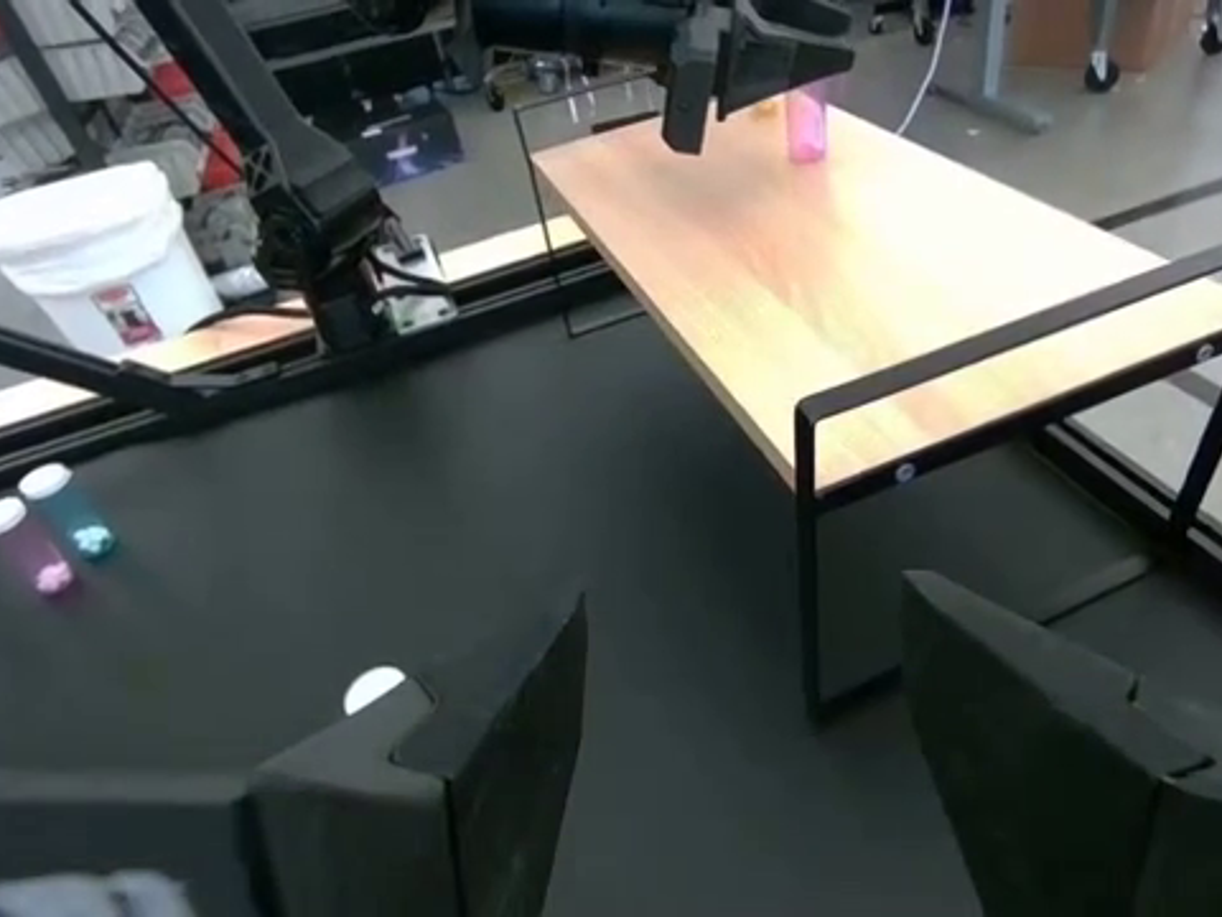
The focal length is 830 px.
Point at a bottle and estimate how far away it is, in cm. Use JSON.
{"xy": [49, 487], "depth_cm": 50.2}
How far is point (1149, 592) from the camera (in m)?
0.394
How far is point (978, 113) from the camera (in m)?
3.109
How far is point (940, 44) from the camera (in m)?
3.486
